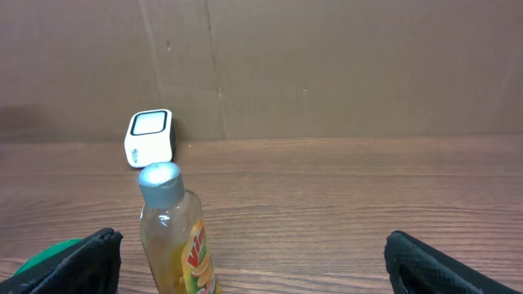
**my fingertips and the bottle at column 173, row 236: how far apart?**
13.0 centimetres

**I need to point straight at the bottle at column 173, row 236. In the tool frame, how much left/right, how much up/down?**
left by 6.6 centimetres, down by 7.6 centimetres

